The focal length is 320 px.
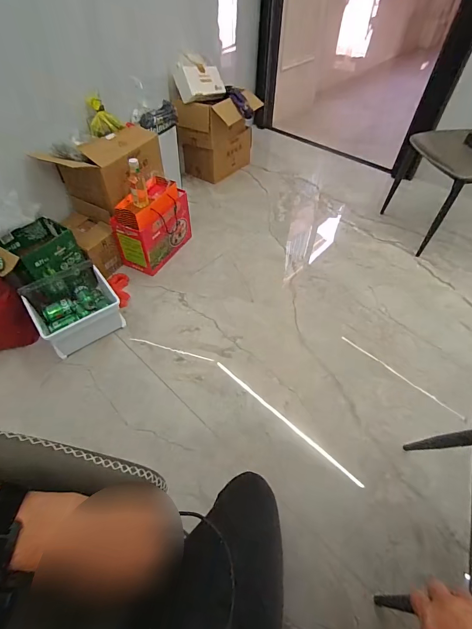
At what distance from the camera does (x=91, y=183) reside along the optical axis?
1.38 metres

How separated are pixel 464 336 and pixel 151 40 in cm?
217.0

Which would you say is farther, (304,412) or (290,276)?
(290,276)

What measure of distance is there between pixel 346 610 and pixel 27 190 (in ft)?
5.83

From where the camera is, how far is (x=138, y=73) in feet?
5.71

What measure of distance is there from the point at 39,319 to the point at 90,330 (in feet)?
0.63

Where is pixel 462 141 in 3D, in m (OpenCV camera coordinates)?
(1.103, -0.844, 1.608)

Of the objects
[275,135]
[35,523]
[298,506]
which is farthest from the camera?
[275,135]

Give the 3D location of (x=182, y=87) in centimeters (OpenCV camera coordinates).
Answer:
(-31.1, -129.9, 185.4)

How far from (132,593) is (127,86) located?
2112mm

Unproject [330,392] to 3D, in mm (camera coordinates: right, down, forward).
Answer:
(354, 295, 1192)

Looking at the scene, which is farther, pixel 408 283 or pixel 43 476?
pixel 408 283

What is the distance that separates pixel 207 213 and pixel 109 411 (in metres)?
1.34

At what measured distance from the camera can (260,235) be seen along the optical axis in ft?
5.99

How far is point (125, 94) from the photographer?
172.6 cm

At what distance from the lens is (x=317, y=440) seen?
3.607ft

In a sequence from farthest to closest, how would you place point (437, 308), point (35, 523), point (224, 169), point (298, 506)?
point (224, 169)
point (437, 308)
point (298, 506)
point (35, 523)

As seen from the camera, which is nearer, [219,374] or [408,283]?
[219,374]

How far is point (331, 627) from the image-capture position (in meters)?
0.78

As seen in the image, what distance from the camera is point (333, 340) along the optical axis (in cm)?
133.4

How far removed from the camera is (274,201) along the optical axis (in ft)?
6.93

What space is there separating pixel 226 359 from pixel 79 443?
63.0cm

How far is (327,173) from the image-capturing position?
2.43 meters
